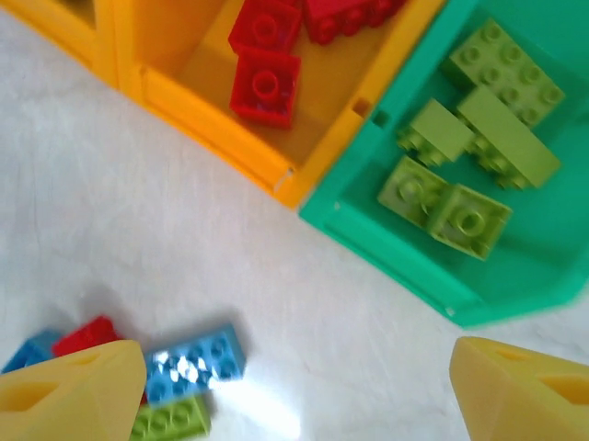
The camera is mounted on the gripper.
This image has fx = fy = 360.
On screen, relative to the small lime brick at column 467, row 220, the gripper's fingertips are lower.
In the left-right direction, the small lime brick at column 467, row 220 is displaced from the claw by 4 inches to the right.
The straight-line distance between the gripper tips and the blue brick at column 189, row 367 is 6 inches.
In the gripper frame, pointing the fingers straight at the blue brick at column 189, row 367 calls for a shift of 3 inches to the left and 4 inches down.
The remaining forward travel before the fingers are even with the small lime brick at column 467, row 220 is 4 inches.
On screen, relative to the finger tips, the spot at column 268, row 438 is lower.
